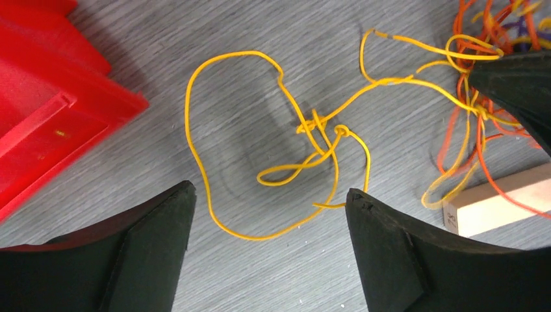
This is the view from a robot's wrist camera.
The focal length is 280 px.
Is the red plastic bin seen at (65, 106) located on the left relative to the gripper in this image?
Yes
